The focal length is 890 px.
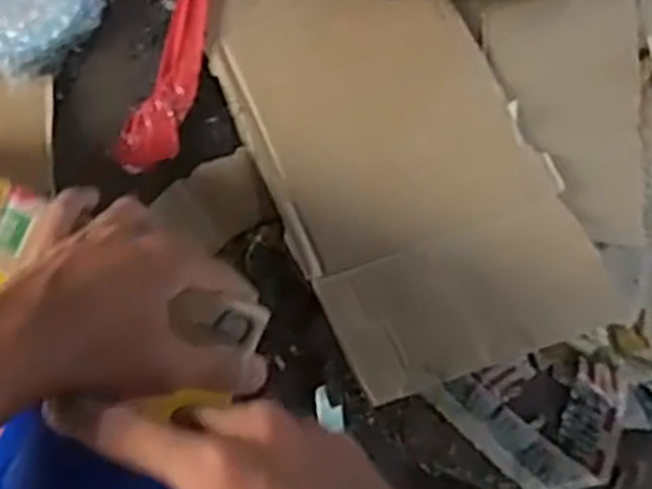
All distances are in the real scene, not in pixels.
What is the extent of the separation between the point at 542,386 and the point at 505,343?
85mm

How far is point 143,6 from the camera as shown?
0.679 metres

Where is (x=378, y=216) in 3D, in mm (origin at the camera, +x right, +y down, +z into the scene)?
(32, -20, 643)

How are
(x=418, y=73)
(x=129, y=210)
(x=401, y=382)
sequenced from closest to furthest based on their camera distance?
(x=129, y=210)
(x=401, y=382)
(x=418, y=73)

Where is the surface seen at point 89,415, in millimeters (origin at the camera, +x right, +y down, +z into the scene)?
(-96, 70, 353)

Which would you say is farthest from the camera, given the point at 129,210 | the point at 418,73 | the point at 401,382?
the point at 418,73

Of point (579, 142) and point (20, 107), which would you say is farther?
point (579, 142)

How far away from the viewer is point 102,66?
0.659m

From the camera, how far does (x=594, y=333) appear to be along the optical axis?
643 mm

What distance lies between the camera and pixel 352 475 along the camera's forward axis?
34.2 cm

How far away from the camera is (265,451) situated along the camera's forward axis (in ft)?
1.073

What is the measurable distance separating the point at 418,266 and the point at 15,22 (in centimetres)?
34.0

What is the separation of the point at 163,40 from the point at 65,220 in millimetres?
276

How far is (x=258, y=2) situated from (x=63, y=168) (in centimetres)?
19.9

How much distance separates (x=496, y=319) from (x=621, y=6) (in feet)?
0.927

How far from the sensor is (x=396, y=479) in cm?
64.5

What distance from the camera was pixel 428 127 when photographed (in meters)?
0.662

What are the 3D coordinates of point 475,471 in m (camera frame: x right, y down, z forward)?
(0.094, 0.153, 0.655)

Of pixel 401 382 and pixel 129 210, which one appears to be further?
pixel 401 382

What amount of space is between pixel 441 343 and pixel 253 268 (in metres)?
0.138

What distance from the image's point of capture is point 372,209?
644mm

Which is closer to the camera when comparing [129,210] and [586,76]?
[129,210]

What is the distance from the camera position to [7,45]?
2.038 ft
